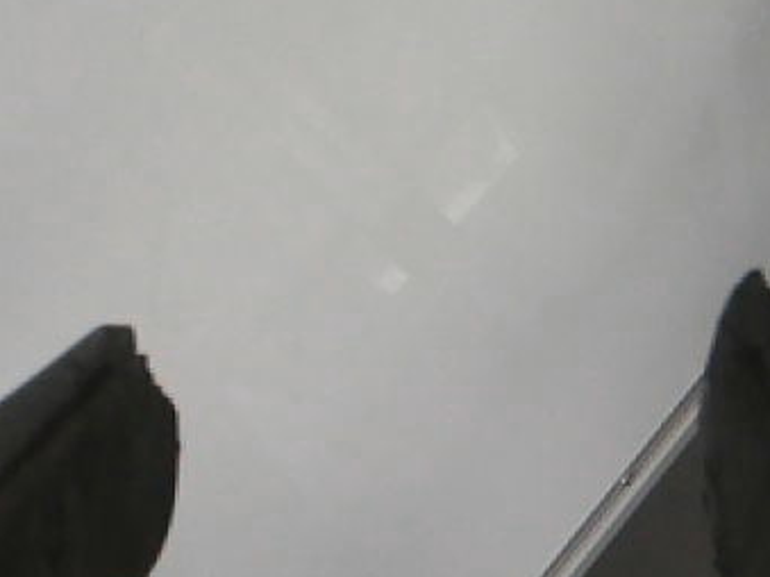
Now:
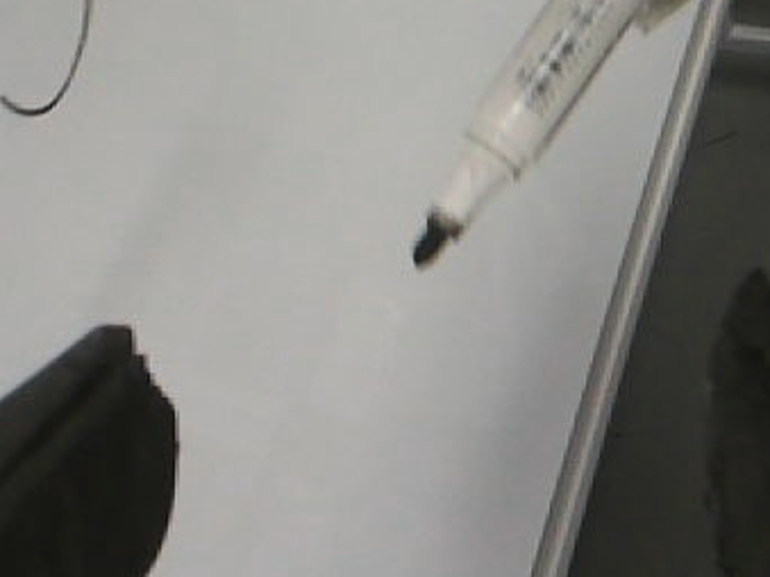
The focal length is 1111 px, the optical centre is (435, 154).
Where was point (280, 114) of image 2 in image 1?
out of view
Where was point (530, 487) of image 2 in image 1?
[691, 357]
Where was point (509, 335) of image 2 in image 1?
[734, 209]
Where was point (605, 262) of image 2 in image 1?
out of view
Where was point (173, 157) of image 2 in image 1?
out of view
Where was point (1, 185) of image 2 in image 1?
out of view
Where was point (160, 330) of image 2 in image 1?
[452, 60]
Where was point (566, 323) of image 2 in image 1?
out of view
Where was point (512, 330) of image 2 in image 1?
[738, 205]
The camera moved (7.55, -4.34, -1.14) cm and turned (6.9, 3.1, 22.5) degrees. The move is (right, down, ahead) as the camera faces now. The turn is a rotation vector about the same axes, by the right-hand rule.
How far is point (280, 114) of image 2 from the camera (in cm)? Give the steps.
Match in image 1: out of view, so can't triangulate
Estimated depth ≈ 40.8 cm
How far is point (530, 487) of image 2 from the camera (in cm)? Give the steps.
Match in image 1: (691, 357)
Lens distortion: small
Corrected for the turn = (691, 357) rotated by (-6.9, -3.1, -22.5) degrees = (720, 387)
Disparity in x = 720 - 530 = 190 px
Pixels from centre = 720 - 435 = 285 px
Depth = (focal length × move right - pixels from centre × move ahead) / disparity = (1111 × 7.55 - 285 × (-1.14)) / 190 = (8388.05 - (-324.9)) / 190 = 8712.95 / 190 = 45.9 cm
